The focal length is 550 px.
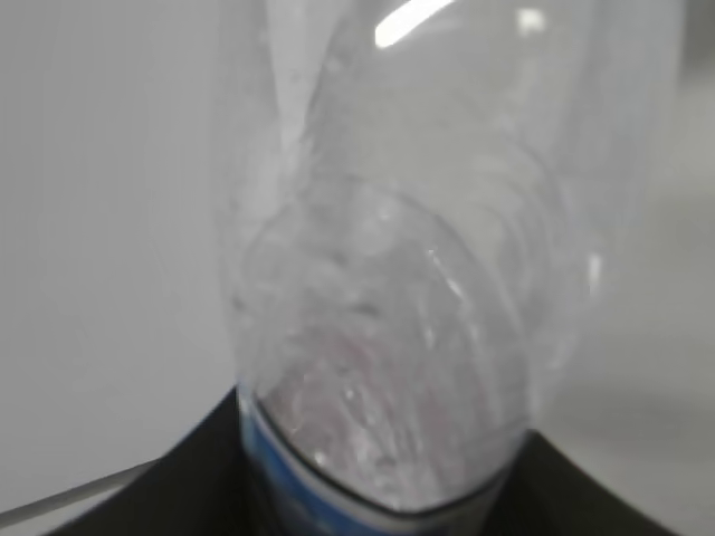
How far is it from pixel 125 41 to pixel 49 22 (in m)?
0.039

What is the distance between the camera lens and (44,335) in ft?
0.959

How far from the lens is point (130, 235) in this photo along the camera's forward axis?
1.047 feet

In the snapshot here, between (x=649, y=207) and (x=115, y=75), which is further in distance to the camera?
(x=115, y=75)

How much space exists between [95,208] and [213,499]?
277 mm

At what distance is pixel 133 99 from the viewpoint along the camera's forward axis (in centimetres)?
32.4

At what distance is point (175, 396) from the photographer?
326mm

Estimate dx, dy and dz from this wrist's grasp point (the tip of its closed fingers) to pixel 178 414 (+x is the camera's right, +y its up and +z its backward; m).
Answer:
(-0.110, -0.064, -0.206)

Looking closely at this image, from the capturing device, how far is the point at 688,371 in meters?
0.204

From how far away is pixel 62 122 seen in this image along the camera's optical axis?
303 mm

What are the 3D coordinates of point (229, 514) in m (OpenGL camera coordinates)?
(-0.017, -0.033, -0.070)

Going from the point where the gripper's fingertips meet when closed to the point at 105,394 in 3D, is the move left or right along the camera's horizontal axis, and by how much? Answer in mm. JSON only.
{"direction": "left", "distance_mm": 144}

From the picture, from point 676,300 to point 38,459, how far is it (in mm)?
310

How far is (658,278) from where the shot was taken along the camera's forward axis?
0.684ft

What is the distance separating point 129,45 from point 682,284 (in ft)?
1.020

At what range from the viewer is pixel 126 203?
31.9 centimetres

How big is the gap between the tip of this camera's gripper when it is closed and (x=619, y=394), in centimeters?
15.1

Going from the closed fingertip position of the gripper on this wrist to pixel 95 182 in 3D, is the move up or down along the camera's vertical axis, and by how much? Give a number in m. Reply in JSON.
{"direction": "up", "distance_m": 0.072}

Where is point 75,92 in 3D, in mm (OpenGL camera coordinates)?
(-159, 89, -307)

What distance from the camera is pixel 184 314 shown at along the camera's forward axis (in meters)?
0.331

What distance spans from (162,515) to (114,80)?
1.006 feet

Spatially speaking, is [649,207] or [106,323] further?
[106,323]

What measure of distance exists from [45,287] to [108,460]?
101 millimetres

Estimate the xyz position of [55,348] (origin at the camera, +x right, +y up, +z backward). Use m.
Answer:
(-0.163, -0.052, -0.295)

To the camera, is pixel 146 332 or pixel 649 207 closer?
pixel 649 207
